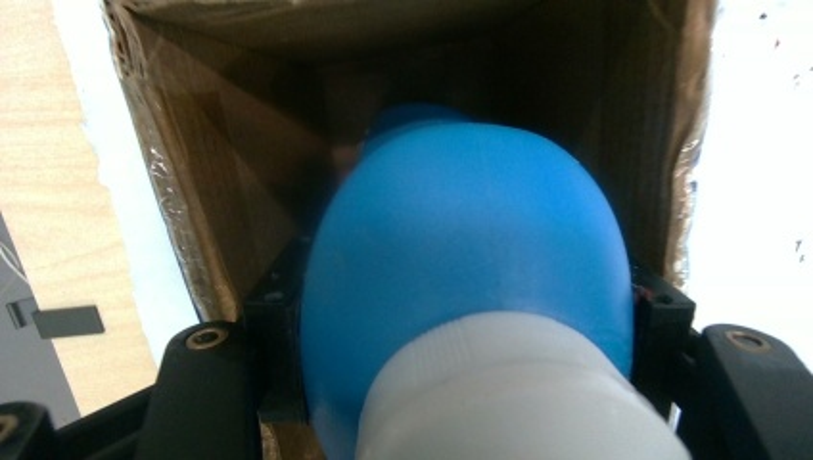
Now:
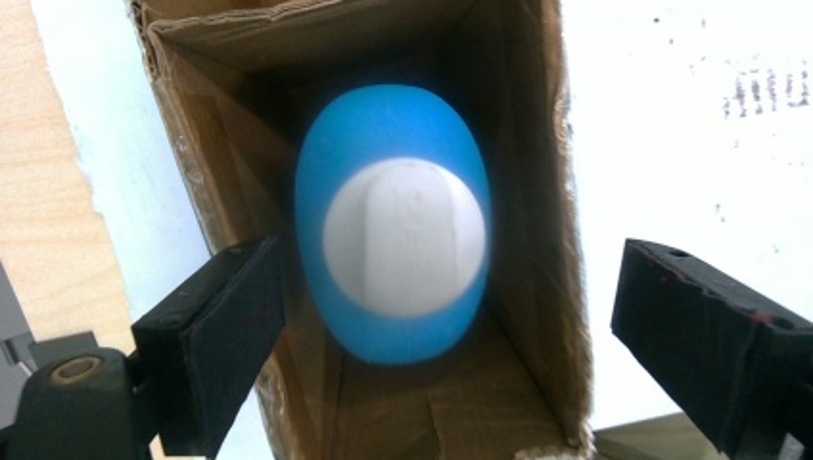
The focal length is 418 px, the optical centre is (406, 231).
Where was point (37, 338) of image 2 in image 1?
[41, 306]
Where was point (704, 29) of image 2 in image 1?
out of view
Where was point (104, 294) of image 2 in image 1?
[109, 269]
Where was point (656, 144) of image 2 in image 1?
[737, 166]
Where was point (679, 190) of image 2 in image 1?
[755, 221]
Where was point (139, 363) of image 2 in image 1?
on the gripper
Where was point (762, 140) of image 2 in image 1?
out of view
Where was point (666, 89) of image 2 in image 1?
[760, 102]
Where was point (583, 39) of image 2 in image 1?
hidden
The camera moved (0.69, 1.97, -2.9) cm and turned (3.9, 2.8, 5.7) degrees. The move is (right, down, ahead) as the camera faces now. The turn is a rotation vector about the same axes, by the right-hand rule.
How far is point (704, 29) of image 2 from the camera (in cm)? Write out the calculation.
Same point in image 1: out of view, so can't triangulate
Depth by eye ≈ 26.7 cm
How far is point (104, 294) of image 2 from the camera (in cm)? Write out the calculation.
Same point in image 1: (109, 269)
Lens distortion: small
With the camera's turn undone = (109, 269) rotated by (-3.9, -2.8, -5.7) degrees = (81, 332)
Shift in y = 332 - 294 = 38 px
Pixels from centre = 332 - 231 = 101 px
Depth = (focal length · move down - pixels from centre · move ahead) / shift = (418 · 1.97 - 101 · (-2.9)) / 38 = (823.46 - (-292.9)) / 38 = 1116.36 / 38 = 29.4 cm
